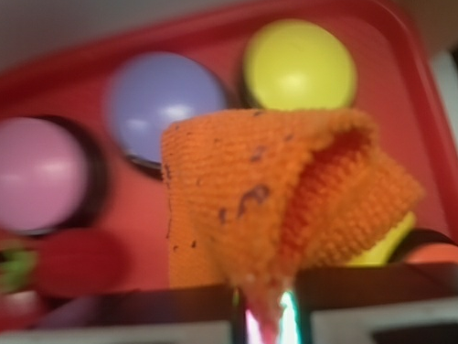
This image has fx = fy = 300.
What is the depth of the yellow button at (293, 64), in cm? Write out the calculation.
True size ≈ 7.5 cm
Edges: (243, 64), (355, 64)
Size in pixels = 355 - 243 = 112 px
Depth = focal length × true size / size in pixels = 300 × 7.5 / 112 = 20.1 cm
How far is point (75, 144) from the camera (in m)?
0.184
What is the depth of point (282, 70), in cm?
19.1
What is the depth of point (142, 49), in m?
0.199
